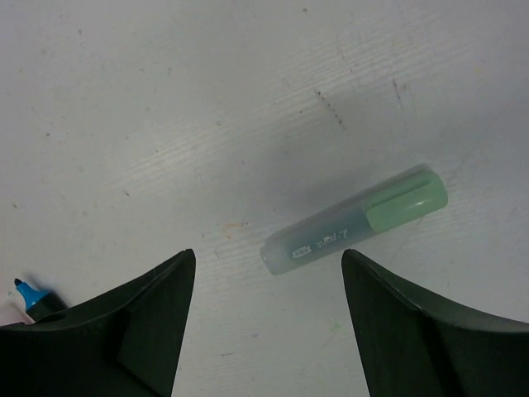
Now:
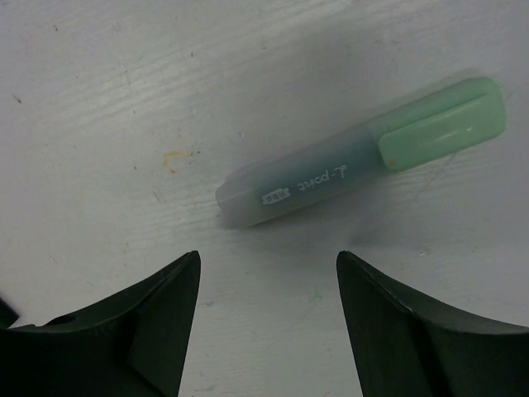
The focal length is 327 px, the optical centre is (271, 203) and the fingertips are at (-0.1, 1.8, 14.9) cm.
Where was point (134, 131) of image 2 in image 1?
[202, 211]
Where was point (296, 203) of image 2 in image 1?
[315, 256]
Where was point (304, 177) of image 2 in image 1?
[320, 238]
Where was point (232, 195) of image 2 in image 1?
[271, 252]
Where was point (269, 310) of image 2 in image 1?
[301, 339]
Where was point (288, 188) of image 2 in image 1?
[309, 246]
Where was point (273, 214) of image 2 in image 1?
[300, 265]
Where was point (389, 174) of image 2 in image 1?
[377, 234]
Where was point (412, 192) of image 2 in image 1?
[397, 244]
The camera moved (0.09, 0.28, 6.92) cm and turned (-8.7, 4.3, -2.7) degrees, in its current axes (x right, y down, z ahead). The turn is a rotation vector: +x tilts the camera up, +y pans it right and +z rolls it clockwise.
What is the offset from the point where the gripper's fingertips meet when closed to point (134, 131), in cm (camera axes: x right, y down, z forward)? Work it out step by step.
Match in image 1: (202, 211)
Lens distortion: small
With the camera's turn undone = (202, 211) rotated by (8.7, -4.3, 2.7) degrees = (176, 157)
Parallax in x = 176 - 134 = 42 px
Pixels from centre = 176 - 271 = -95 px
Depth = (focal length · move right - pixels from centre · move ahead) / parallax = (327 · 0.09 - (-95) · 6.92) / 42 = (29.43 - (-657.4)) / 42 = 686.83 / 42 = 16.4 cm
Right of the camera = (x - centre x) · depth / focal length = (134 - 271) · 16.4 / 327 = -6.9 cm
Down from the camera = (y - centre y) · depth / focal length = (131 - 203) · 16.4 / 327 = -3.6 cm
From the fingertips = (right, down, depth) - fingertips = (-6.9, -3.6, 16.4) - (-0.1, 1.8, 14.9) = (-6.8, -5.4, 1.5) cm
Would closing now pinch that exact spot? no
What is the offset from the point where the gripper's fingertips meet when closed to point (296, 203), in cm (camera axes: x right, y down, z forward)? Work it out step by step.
Match in image 1: (315, 256)
Lens distortion: small
With the camera's turn undone = (315, 256) rotated by (8.7, -4.3, 2.7) degrees = (288, 207)
Parallax in x = 288 - 296 = -8 px, too small to triangulate
Depth by eye ≈ 14.2 cm
Right of the camera = (x - centre x) · depth / focal length = (296 - 271) · 14.2 / 327 = 1.1 cm
Down from the camera = (y - centre y) · depth / focal length = (203 - 203) · 14.2 / 327 = 0.0 cm
From the fingertips = (right, down, depth) - fingertips = (1.1, 0.0, 14.2) - (-0.1, 1.8, 14.9) = (1.2, -1.8, -0.7) cm
Would closing now pinch that exact spot? maybe
